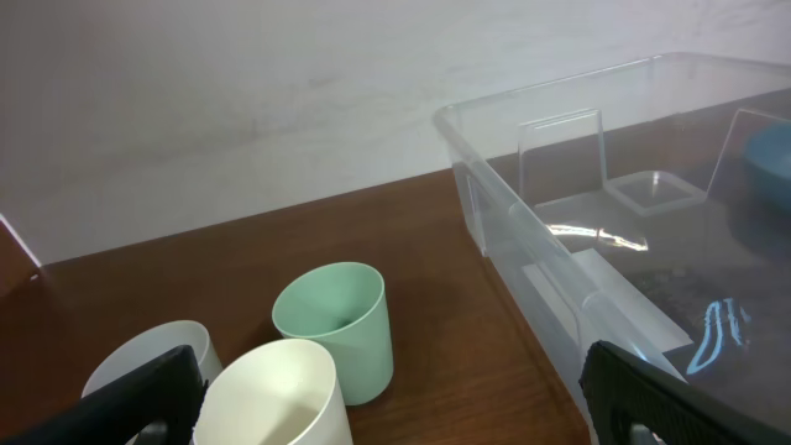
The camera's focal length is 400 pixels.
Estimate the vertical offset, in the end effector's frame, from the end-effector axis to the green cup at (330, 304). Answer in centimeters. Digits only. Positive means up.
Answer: -13
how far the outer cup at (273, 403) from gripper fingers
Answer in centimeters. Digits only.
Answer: 20
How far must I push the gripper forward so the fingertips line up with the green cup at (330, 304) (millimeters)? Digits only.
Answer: 188
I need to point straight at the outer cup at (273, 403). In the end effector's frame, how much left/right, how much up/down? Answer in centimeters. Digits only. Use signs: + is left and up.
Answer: (+8, -14)
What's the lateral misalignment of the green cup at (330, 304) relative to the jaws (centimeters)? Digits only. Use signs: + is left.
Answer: +5
